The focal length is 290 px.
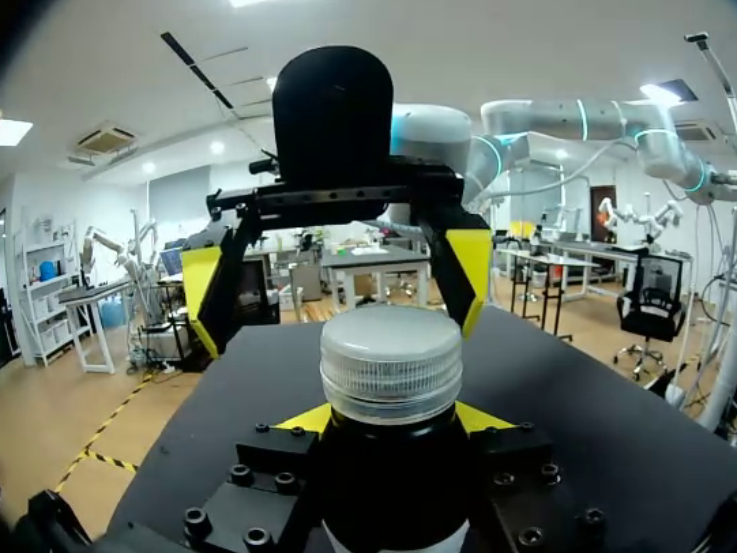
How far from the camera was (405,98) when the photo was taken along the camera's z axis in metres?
2.855

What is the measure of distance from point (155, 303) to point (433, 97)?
11.966 feet

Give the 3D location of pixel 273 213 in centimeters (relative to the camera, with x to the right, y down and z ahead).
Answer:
(-5.5, -3.7, 15.9)

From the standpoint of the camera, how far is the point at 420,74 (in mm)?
2335

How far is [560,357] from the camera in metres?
0.416

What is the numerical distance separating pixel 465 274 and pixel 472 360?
406 millimetres

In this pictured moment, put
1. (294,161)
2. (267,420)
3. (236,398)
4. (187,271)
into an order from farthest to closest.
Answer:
1. (236,398)
2. (267,420)
3. (294,161)
4. (187,271)

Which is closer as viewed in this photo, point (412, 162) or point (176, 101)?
point (412, 162)

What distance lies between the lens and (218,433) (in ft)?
0.928

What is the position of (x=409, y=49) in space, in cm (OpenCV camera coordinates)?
(30.9, -200.3, 193.9)

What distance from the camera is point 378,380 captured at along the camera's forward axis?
73mm

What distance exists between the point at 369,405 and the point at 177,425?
0.369 m

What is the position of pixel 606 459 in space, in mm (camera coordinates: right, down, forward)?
(245, 188, 175)

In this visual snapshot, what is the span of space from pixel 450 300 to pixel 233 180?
14.956 feet

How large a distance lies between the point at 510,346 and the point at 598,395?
0.215 meters

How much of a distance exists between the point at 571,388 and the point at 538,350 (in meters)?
0.141

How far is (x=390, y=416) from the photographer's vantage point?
0.074 meters

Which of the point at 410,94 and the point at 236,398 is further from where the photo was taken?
the point at 410,94

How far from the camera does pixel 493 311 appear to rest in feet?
2.322

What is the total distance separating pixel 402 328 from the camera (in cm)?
8.3

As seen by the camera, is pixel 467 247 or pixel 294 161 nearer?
pixel 467 247

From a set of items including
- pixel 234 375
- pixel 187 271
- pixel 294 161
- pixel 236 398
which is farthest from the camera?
pixel 234 375

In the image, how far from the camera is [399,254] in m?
1.993
